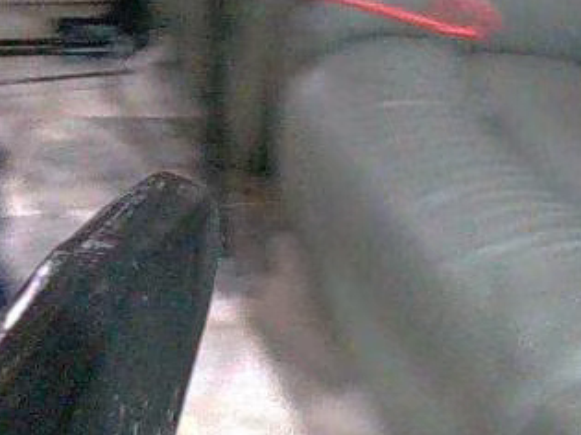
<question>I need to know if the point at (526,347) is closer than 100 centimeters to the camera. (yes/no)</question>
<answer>yes</answer>
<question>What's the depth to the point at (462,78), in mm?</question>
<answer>811</answer>
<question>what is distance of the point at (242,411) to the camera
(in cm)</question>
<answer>92.2</answer>
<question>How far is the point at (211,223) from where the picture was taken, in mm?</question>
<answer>101</answer>
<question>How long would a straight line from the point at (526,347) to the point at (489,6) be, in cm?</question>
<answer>46.1</answer>
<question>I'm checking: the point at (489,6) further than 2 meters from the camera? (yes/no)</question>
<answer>no</answer>
